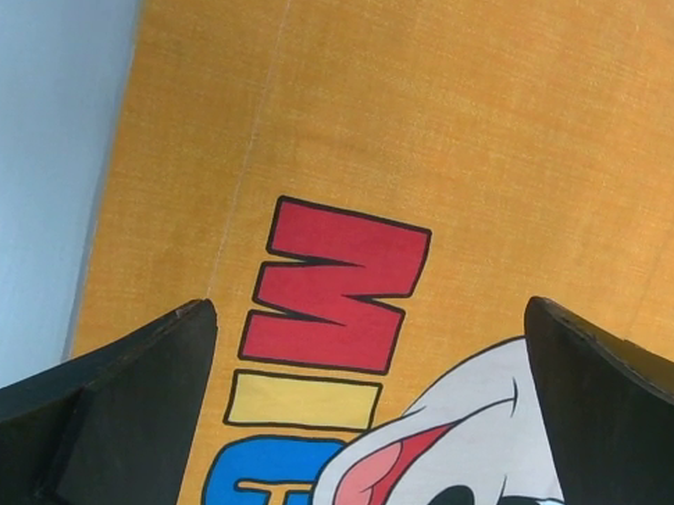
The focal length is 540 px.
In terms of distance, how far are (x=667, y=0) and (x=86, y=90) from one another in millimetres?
259

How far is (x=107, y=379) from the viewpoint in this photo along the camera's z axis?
0.093 m

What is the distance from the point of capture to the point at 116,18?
18.8 centimetres

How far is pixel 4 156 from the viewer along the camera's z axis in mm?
192

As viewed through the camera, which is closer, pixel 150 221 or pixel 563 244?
pixel 150 221

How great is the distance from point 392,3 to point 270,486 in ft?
0.739

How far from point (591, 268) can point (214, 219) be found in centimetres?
19.4

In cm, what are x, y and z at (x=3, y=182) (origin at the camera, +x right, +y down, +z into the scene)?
(-11.7, -2.5, 19.4)

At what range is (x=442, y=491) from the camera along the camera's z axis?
301mm

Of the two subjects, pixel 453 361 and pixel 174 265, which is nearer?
pixel 174 265

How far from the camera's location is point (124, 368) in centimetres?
9.9

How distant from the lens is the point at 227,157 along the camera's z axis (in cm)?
21.2

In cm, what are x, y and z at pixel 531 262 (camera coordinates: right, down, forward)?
(9.8, 0.5, 26.8)

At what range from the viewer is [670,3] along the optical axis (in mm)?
247

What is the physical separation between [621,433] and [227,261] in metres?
0.166

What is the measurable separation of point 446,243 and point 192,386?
150 millimetres

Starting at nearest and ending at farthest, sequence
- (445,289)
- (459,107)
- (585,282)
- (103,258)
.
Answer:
(103,258)
(459,107)
(445,289)
(585,282)

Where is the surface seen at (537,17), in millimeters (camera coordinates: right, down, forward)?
(88, -103, 230)

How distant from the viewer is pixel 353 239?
9.35 inches

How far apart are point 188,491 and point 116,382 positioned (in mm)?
182

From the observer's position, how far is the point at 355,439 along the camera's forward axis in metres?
0.272

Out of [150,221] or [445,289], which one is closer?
[150,221]

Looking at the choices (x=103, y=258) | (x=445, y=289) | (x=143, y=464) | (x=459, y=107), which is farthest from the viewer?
(x=445, y=289)
